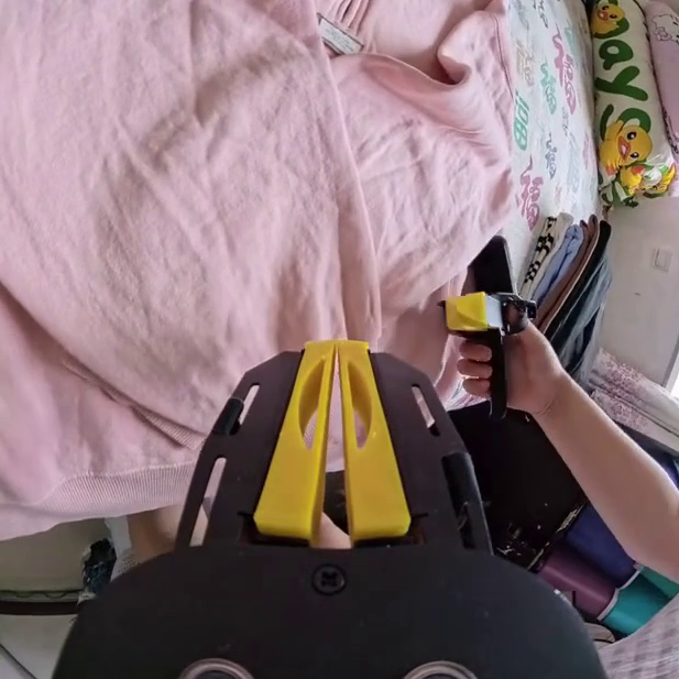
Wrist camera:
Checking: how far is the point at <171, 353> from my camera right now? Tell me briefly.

Approximately 166 mm.

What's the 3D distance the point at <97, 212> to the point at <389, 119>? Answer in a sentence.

My estimate is 231 mm.

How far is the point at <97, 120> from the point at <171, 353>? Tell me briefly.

Looks like 140 mm.

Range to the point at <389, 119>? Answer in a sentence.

I'd say 223 mm.

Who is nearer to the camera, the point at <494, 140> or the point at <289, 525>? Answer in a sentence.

It looks like the point at <289, 525> is nearer.

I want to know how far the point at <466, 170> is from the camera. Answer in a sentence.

Its depth is about 306 mm.

